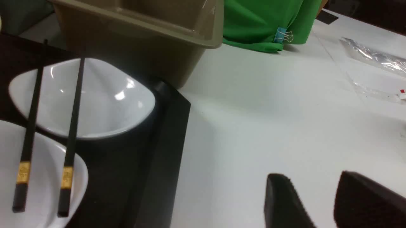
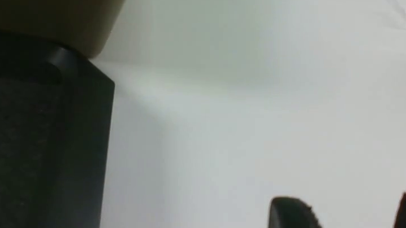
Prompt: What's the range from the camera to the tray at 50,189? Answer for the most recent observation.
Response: The tray at 50,189 sits 267 millimetres from the camera.

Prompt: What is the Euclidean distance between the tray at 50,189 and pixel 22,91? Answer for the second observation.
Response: Going straight from the tray at 50,189 to pixel 22,91 covers 113 millimetres.

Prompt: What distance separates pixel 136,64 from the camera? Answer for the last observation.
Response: The estimated depth of pixel 136,64 from the camera is 430 millimetres.

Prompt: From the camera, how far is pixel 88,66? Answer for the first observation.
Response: Pixel 88,66 is at a depth of 345 millimetres.

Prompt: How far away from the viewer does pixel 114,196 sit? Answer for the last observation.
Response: Pixel 114,196 is at a depth of 310 millimetres.

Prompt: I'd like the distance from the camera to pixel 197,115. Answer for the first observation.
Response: Pixel 197,115 sits 393 millimetres from the camera.

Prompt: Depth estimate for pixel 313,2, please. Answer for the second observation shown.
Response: Relative to the camera, pixel 313,2 sits at a depth of 629 millimetres.

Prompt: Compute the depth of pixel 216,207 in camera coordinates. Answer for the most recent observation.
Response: The estimated depth of pixel 216,207 from the camera is 324 millimetres.

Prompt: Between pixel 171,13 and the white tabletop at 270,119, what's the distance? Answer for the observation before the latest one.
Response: Pixel 171,13 and the white tabletop at 270,119 are 319 millimetres apart.

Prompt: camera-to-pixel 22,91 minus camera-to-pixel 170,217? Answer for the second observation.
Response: Relative to the camera, pixel 22,91 is deeper than pixel 170,217 by 47 millimetres.

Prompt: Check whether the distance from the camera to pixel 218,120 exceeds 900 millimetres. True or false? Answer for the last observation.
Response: False.

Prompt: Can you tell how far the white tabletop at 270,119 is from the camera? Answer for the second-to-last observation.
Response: Along the camera's viewing axis, the white tabletop at 270,119 is 433 millimetres out.

